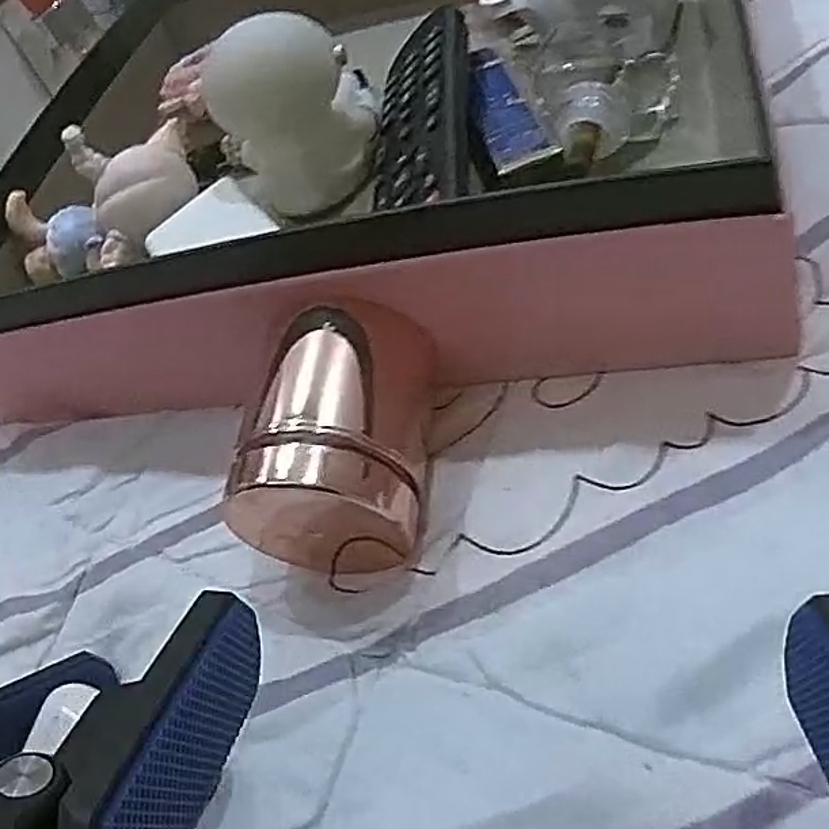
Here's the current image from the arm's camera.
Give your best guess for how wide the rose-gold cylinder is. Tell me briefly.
45 mm, roughly.
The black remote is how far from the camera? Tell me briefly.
About 238 mm.
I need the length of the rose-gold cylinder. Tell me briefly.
That's around 65 mm.
